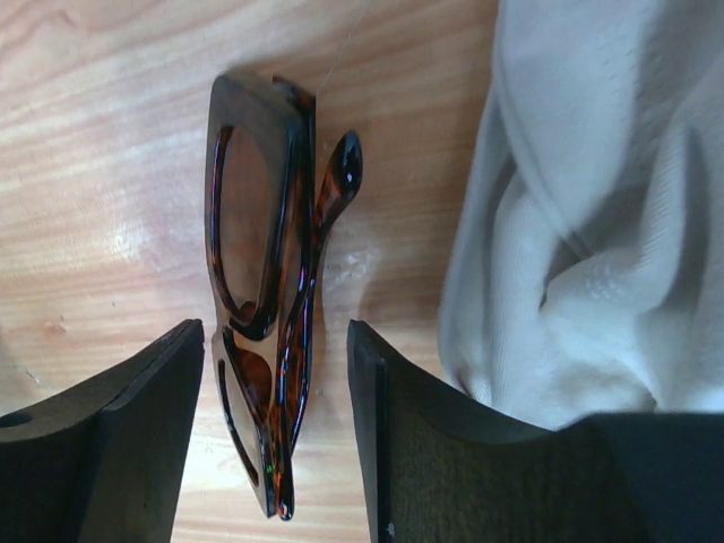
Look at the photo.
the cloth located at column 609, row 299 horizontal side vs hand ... Right
